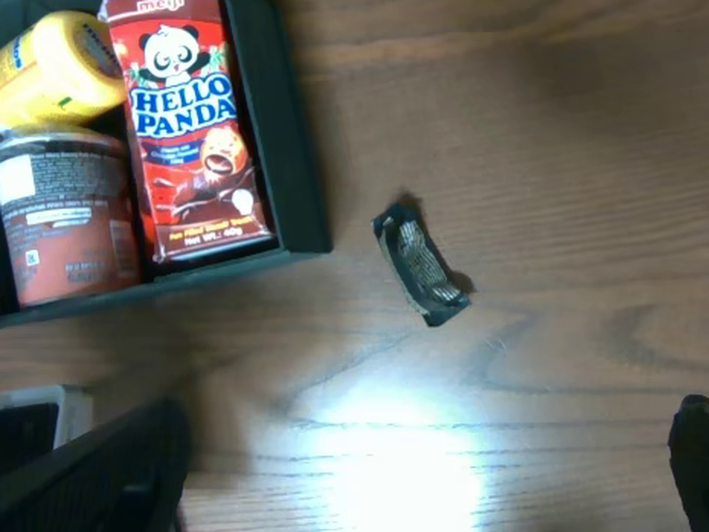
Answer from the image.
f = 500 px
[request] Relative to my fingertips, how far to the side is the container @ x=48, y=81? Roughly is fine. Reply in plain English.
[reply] 9 inches to the left to line up with the container @ x=48, y=81.
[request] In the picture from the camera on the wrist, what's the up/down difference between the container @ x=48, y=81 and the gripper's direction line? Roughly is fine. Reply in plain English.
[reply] Target offset 2 inches up.
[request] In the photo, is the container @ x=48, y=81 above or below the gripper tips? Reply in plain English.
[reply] In the photo, the container @ x=48, y=81 is above the gripper tips.
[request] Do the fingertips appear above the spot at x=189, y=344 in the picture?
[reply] No.
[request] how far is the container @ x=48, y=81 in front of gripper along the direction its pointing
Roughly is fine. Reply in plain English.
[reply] 9 inches forward.
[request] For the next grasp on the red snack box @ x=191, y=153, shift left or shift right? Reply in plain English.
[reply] Left, no doubt.
